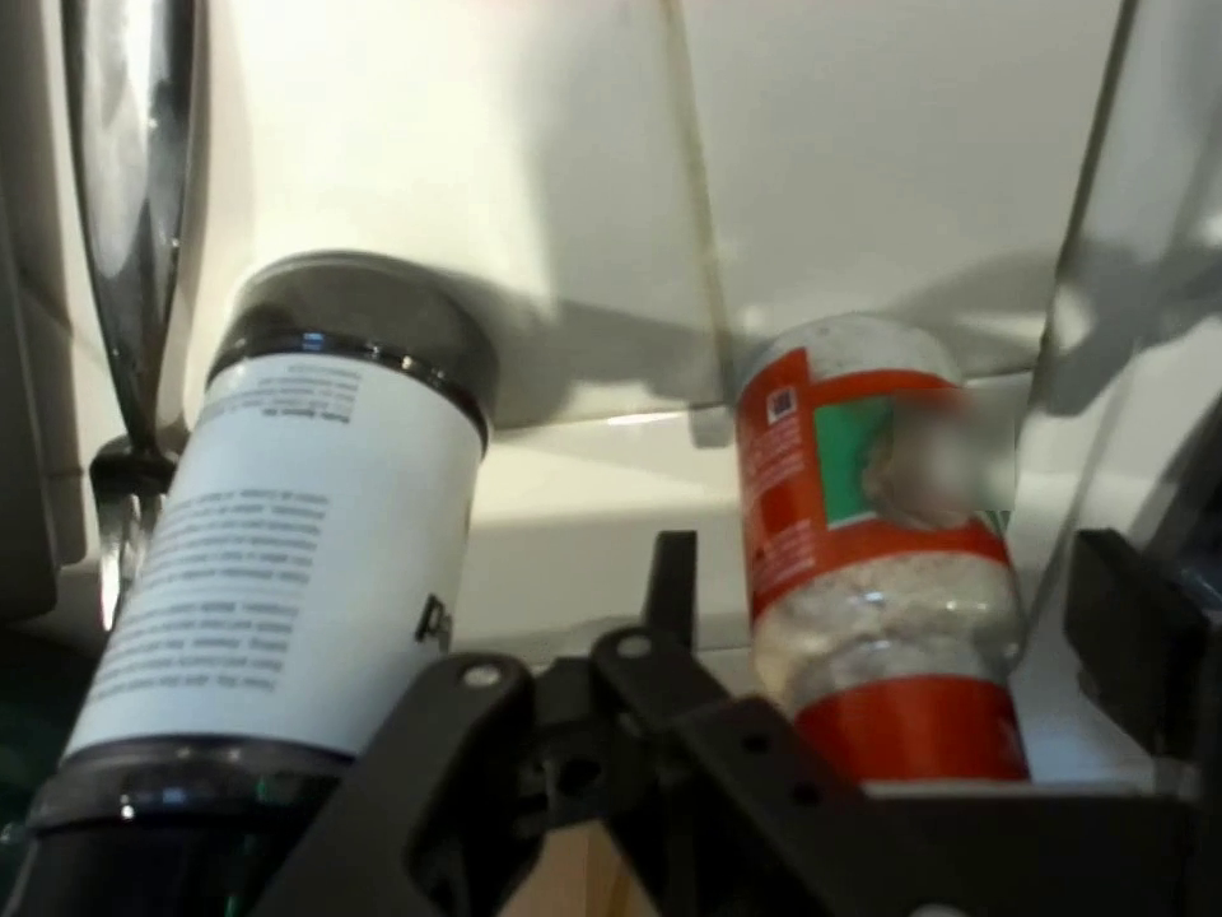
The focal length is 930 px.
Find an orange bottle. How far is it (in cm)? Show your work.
Pixel: (872, 575)
Edge pixels: (745, 560), (1004, 543)
Size in pixels = √((1004 − 745)² + (560 − 543)²) = 260 px
Real size ≈ 4.2 cm
Distance from the camera = focal length × real size / size in pixels = 930 × 4.2 / 260 = 15.0 cm
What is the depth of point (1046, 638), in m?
0.292
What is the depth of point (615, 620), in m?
0.267
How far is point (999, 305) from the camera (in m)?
0.167
